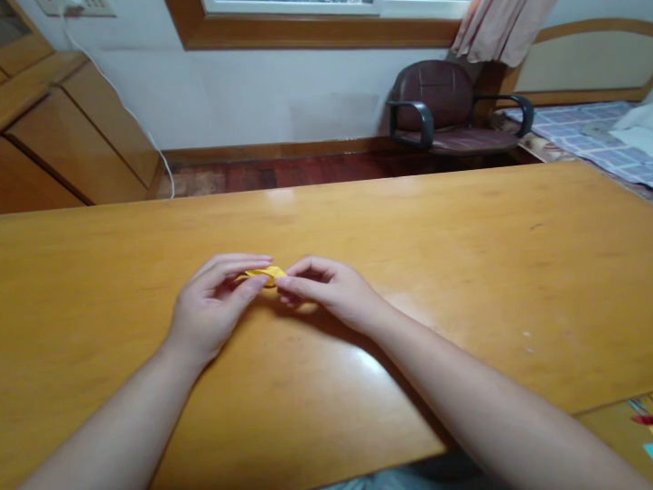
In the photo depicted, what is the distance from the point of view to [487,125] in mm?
1482

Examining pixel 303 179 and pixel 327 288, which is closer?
pixel 327 288

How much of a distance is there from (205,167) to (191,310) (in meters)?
1.778

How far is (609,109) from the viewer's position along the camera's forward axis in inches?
58.77

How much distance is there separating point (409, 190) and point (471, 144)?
0.984 m

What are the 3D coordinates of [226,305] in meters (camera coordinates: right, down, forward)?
(-0.094, 0.075, 0.276)

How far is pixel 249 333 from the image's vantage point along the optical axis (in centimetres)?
34.5

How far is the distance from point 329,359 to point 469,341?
0.560ft

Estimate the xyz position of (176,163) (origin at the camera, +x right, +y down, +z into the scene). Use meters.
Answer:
(-0.964, -0.702, 1.802)

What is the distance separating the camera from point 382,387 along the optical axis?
307 millimetres

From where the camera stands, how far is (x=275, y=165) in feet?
5.597

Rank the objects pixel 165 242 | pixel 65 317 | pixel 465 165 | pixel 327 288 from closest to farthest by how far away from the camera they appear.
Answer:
pixel 327 288 < pixel 65 317 < pixel 165 242 < pixel 465 165

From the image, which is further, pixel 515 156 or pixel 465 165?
pixel 465 165

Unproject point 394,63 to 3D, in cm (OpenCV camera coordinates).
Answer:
(36.5, -129.5, 140.9)

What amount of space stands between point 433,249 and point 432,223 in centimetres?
7.1

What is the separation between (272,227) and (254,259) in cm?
17.1

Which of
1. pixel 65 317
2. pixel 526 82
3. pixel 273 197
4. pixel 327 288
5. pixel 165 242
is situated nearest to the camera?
pixel 327 288

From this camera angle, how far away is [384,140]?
1.818m

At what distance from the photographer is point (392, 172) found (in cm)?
184.0

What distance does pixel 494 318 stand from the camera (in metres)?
0.364

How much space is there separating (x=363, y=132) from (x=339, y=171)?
1.193 feet

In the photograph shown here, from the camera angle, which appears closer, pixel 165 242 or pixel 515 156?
pixel 165 242

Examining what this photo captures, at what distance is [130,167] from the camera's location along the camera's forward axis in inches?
53.22
